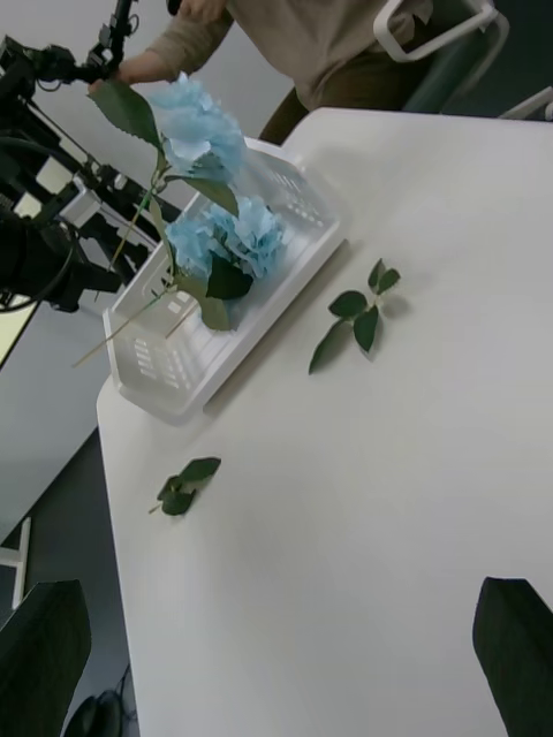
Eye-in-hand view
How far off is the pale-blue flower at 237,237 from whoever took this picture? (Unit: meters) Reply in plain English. The depth at the pale-blue flower at 237,237 is 0.638m.
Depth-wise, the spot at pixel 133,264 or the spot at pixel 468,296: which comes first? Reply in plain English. Comparing the spot at pixel 133,264 with the spot at pixel 468,296, the nearer to the camera is the spot at pixel 468,296.
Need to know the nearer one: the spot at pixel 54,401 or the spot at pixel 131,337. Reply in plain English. Between the spot at pixel 54,401 and the spot at pixel 131,337, the one that comes first in depth is the spot at pixel 131,337.
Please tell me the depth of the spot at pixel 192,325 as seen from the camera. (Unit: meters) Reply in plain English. Relative to the camera, the spot at pixel 192,325 sits at a depth of 0.757m.
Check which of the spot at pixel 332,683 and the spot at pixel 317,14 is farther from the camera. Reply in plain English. Comparing the spot at pixel 332,683 with the spot at pixel 317,14, the object at greater depth is the spot at pixel 317,14.
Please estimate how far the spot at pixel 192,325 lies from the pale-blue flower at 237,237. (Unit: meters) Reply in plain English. In the real scene, the spot at pixel 192,325 and the pale-blue flower at 237,237 are separated by 0.183m, point to point.
